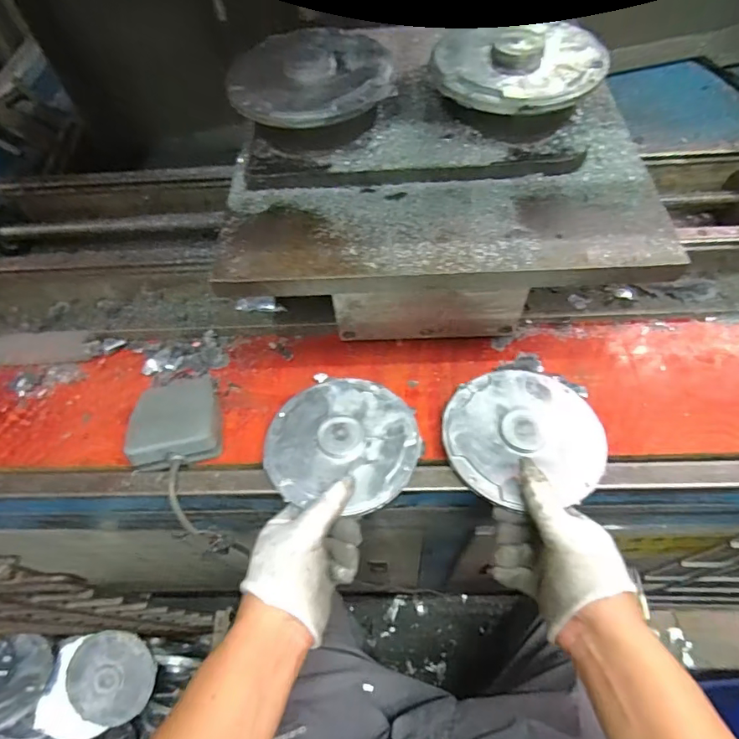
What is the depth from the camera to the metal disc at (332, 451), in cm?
44.4
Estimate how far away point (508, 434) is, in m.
0.424
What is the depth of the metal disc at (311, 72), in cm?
40.4
